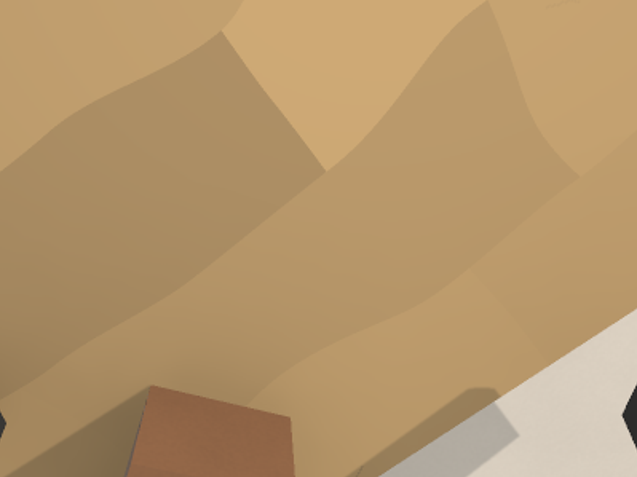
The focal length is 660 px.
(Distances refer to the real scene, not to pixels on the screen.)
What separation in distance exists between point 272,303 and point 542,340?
0.157 feet

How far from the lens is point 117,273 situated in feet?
0.343

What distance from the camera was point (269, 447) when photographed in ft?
0.354

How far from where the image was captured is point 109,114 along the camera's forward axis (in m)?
0.095

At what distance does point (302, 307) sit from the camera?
4.31 inches

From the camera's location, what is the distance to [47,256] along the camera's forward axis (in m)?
0.102

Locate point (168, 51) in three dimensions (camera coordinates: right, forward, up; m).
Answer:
(-0.021, 0.093, 0.026)

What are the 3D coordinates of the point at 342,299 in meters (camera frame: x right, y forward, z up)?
(0.004, 0.110, -0.010)

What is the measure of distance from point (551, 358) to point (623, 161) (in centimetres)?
3.6

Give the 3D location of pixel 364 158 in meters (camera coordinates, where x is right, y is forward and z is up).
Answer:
(0.007, 0.101, 0.012)

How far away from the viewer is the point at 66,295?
0.105m

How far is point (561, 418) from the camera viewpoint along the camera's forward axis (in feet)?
0.407

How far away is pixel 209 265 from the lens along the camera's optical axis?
105 millimetres

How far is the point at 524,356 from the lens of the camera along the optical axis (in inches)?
4.61
